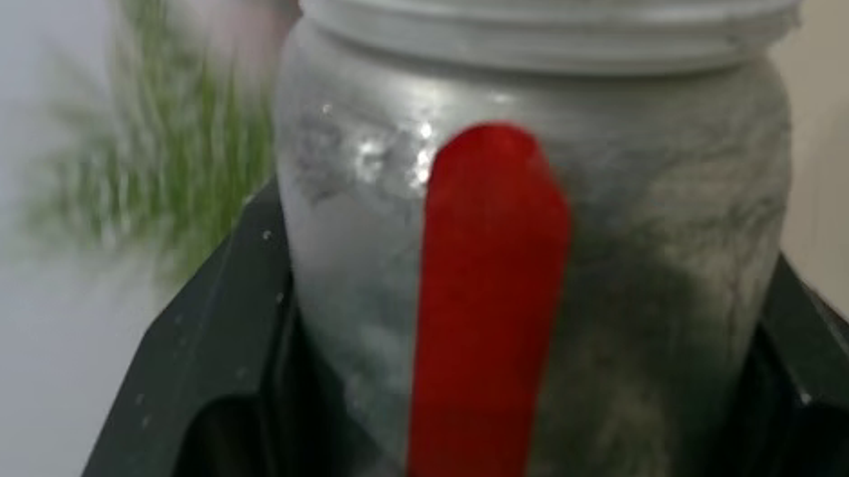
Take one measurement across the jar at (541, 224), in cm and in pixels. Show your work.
Real span ≈ 4.3 cm
Edges: (288, 224), (781, 224)
Span in the image = 781 - 288 = 493 px
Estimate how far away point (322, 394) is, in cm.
6.6
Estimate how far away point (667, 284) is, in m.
0.056
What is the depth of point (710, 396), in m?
0.062
